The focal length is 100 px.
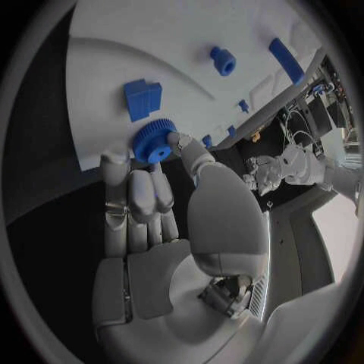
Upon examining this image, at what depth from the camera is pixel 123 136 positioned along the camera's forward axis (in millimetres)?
108

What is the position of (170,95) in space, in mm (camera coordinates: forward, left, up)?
(92, 9, 71)

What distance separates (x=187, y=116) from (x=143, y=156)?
0.078 metres

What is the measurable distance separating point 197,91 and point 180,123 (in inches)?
2.01

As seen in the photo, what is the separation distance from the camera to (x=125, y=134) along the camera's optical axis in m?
0.107

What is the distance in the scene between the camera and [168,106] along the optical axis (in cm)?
10.5

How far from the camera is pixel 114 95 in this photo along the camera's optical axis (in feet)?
0.202

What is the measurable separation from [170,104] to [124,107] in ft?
0.163

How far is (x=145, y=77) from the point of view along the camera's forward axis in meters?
0.063

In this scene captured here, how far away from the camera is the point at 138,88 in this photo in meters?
0.060

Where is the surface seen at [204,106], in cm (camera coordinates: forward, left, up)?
(13.0, -3.6, 8.7)

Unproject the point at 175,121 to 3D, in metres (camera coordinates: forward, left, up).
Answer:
(0.135, 0.005, 0.068)

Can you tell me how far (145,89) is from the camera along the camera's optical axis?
61 millimetres

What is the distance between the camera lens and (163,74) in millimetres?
68

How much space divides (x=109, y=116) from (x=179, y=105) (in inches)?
3.09

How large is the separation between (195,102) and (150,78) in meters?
0.068

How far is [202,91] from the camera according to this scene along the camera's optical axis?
103 millimetres
